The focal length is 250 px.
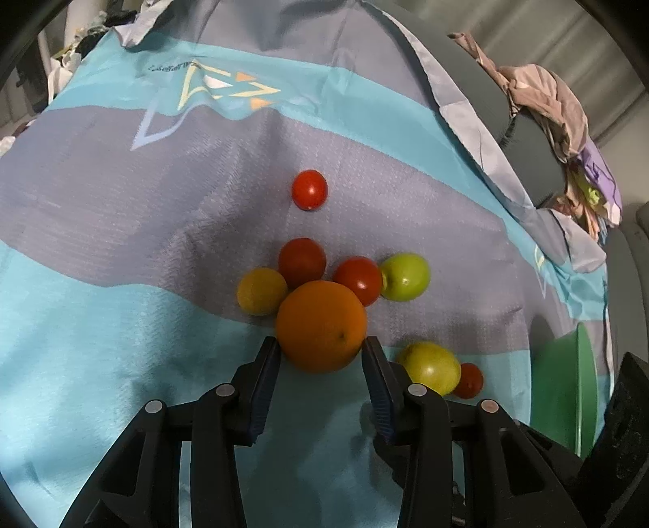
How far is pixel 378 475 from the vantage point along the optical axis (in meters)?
0.11

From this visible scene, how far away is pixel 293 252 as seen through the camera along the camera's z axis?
0.450 ft

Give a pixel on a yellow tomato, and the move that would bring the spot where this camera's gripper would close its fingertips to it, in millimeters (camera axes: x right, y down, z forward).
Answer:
(261,290), offset (-31, -29, -8)

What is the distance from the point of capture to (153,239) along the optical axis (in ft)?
0.35

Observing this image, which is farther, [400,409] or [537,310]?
[537,310]

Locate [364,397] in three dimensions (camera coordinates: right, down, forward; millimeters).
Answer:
(25, 72, 138)

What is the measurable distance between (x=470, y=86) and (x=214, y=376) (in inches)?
21.75

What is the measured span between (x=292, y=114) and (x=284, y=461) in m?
0.24

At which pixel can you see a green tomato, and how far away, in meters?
(405, 276), 0.154 meters

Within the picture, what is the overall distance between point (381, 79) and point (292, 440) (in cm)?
46.1

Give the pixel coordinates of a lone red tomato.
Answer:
(309, 189)

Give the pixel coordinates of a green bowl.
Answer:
(568, 390)

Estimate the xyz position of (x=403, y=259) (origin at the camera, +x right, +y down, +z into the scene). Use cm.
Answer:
(5.2, -1.2, 15.8)

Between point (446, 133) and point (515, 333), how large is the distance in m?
0.34

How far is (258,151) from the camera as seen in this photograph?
14.5cm

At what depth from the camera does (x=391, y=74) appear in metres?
0.29

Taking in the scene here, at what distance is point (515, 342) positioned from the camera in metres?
0.18

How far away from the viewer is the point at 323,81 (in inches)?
11.22

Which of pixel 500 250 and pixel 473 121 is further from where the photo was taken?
pixel 473 121

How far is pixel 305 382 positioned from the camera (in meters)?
0.13

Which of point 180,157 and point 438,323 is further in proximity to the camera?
point 438,323
